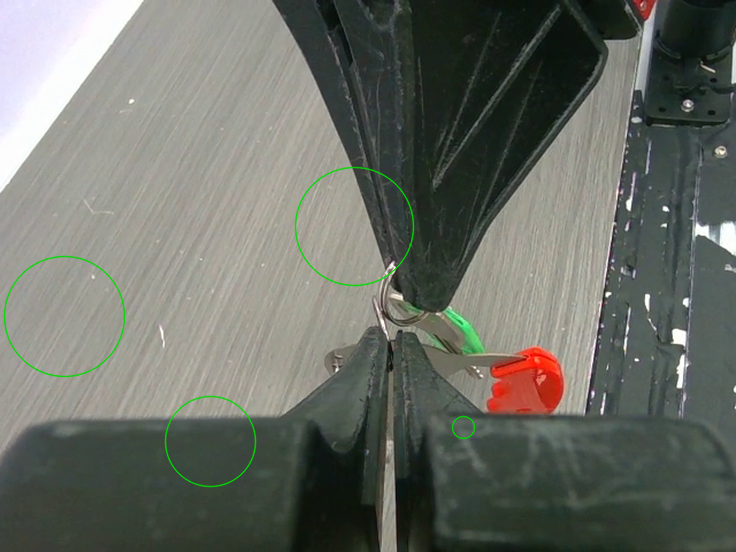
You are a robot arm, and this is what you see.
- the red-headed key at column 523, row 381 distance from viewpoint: 183 mm
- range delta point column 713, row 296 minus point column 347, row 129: 238 mm
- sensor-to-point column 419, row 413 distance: 82 mm
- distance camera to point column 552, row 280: 400 mm
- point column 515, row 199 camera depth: 444 mm
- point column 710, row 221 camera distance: 385 mm
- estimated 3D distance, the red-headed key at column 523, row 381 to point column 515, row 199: 293 mm
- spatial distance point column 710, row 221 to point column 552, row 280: 136 mm
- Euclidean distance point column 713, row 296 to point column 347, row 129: 360 mm
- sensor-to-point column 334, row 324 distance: 434 mm
